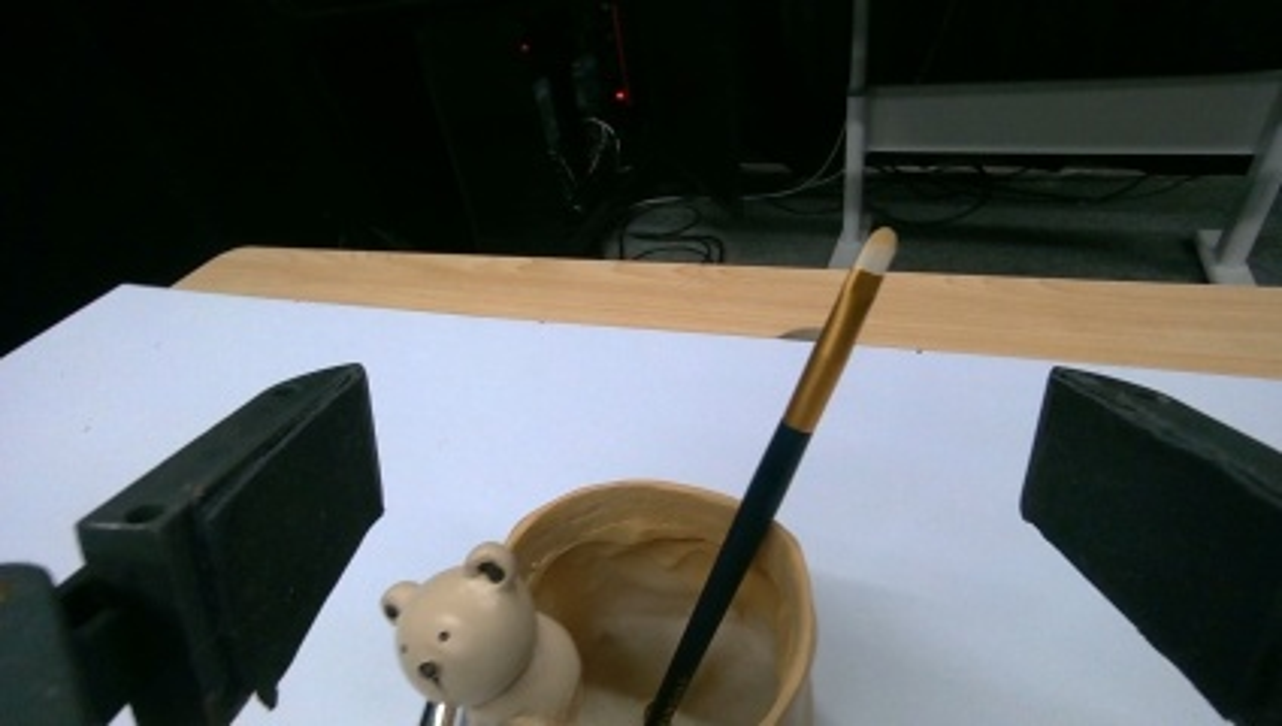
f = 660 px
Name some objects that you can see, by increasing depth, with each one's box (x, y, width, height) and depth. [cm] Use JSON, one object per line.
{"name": "paintbrush", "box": [644, 227, 254, 499], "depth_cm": 13.4}
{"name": "beige bear cup", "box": [508, 481, 308, 245], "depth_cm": 18.5}

